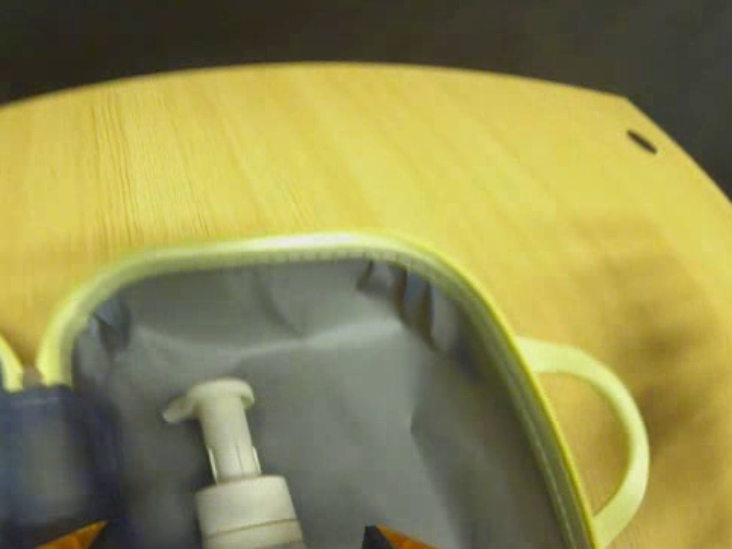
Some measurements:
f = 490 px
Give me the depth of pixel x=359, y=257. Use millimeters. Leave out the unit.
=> 262
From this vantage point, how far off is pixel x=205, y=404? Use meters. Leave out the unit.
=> 0.214
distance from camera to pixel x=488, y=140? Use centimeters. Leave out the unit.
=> 51.1
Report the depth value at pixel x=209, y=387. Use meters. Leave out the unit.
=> 0.218
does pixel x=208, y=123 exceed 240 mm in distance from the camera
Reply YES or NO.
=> YES
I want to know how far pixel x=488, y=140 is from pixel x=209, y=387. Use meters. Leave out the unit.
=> 0.430
